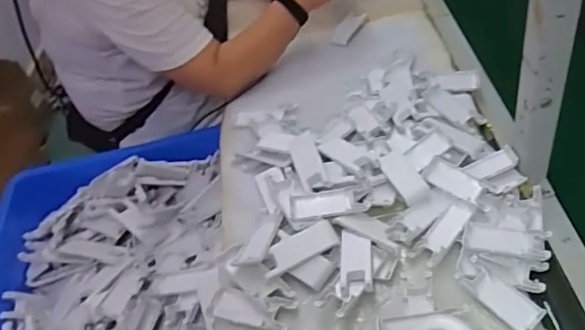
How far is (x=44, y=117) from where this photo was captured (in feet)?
6.296

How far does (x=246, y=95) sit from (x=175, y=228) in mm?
257

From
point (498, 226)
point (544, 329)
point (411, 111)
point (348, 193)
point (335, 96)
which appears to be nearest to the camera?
point (544, 329)

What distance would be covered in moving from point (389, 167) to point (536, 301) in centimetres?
26.0

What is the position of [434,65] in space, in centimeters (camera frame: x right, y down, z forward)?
(24.9, -17.3, 85.0)

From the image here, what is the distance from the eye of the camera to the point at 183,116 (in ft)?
3.384

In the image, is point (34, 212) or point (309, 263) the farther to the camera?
point (34, 212)

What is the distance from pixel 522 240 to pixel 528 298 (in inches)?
2.92

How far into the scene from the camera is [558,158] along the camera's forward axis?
2.160 feet

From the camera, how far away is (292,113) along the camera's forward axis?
839 millimetres

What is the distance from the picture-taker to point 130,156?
965mm

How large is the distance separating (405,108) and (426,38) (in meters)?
0.235

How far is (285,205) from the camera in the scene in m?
0.688

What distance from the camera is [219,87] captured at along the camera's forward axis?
95.6 centimetres

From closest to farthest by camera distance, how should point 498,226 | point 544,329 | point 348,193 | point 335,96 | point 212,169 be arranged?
1. point 544,329
2. point 498,226
3. point 348,193
4. point 335,96
5. point 212,169

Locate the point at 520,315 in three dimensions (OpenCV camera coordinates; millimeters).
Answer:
(253, 168, 516)

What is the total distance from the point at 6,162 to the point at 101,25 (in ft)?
3.749

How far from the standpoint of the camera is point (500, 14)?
1410 millimetres

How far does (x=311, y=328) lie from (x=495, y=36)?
1202mm

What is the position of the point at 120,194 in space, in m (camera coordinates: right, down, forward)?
(-0.282, 0.052, 0.953)

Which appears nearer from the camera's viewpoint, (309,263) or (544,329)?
(544,329)

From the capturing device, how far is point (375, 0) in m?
1.026

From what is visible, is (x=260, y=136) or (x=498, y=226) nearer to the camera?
(x=498, y=226)
